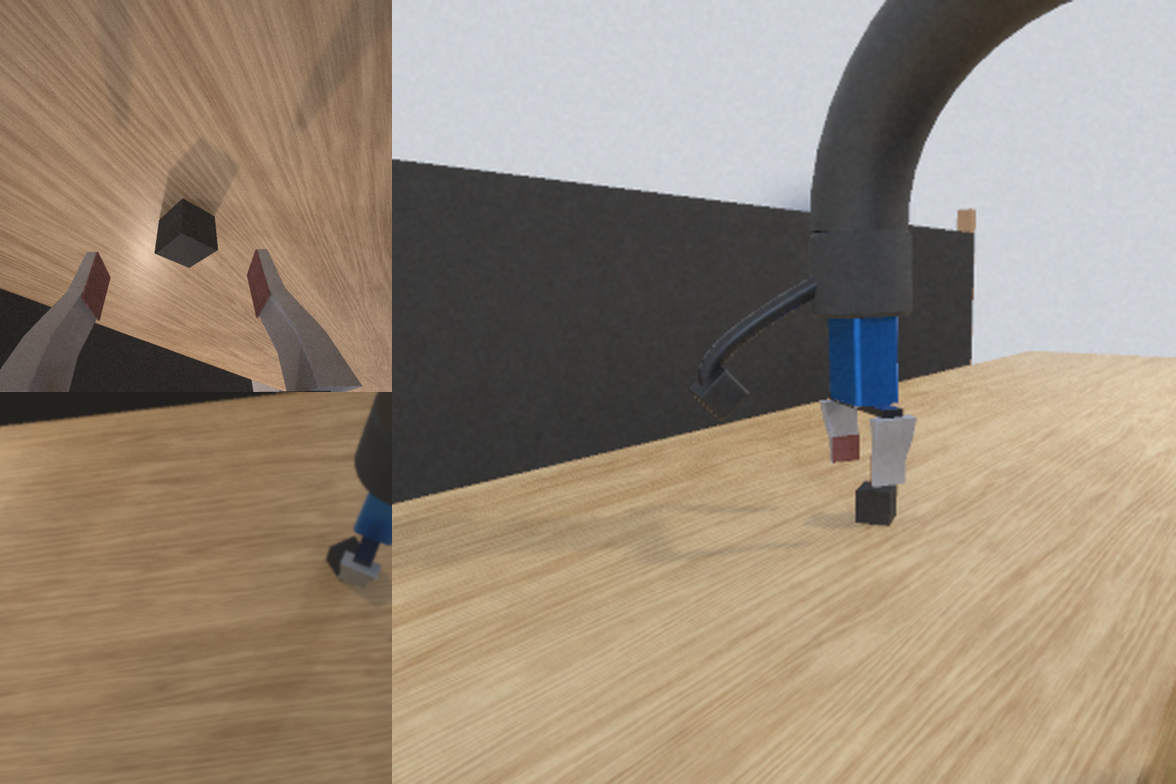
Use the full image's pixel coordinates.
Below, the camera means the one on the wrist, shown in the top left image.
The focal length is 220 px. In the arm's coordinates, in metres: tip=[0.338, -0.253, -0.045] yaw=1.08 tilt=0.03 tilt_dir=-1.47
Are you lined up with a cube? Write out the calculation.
Cube: pixel (186, 234)
Where the gripper would land: (178, 240)
Gap right in the image ≈ 0.003 m
Gap up in the image ≈ 0.005 m
Image right, in the arm's axes = (cos(yaw), sin(yaw)) = (cos(1.08), sin(1.08)) = (0.471, 0.882)
Image up, in the arm's axes = (-sin(yaw), cos(yaw)) = (-0.882, 0.471)
Move = gap right × image right + gap up × image up = 0.003 × (0.471, 0.882) + 0.005 × (-0.882, 0.471) = (-0.003, 0.005) m
New position = tip + move = (0.338, -0.253) + (-0.003, 0.005) = (0.335, -0.248) m
Length of the move = √((-0.003)² + 0.005²) = 0.006 m
Lined up (within 0.02 m)? 0.006 < 0.02, so yes
